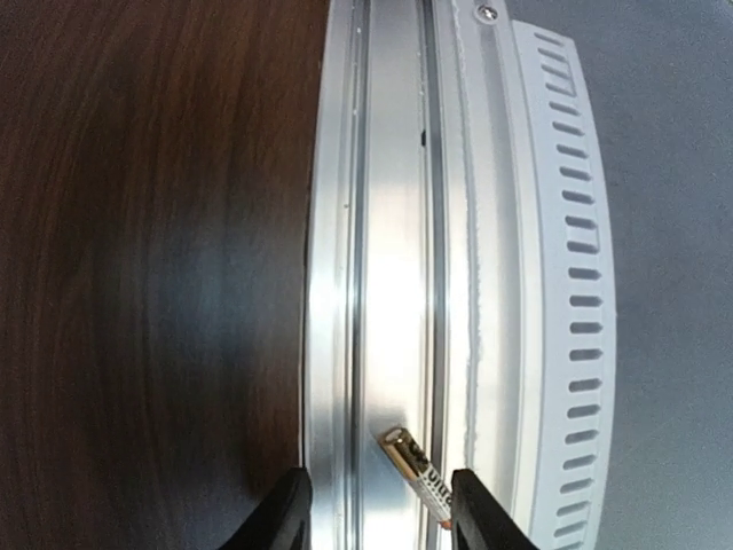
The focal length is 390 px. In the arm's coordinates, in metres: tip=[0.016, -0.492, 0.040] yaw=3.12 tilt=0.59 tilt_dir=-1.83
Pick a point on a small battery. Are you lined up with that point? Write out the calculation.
Small battery: at (397, 444)
Spot straight below the gripper: (365, 453)
Gap right in the image ≈ 0.010 m
Gap up in the image ≈ 0.003 m
Image right, in the arm's axes = (cos(yaw), sin(yaw)) = (cos(3.12), sin(3.12)) = (-1.000, 0.022)
Image up, in the arm's axes = (-sin(yaw), cos(yaw)) = (-0.022, -1.000)
Move = gap right × image right + gap up × image up = 0.010 × (-1.000, 0.022) + 0.003 × (-0.022, -1.000) = (-0.010, -0.003) m
Goal = tip + move = (0.016, -0.492) + (-0.010, -0.003) = (0.006, -0.495) m
Length of the move = √((-0.010)² + (-0.003)²) = 0.010 m
Lined up (within 0.02 m)? 0.010 < 0.02, so yes
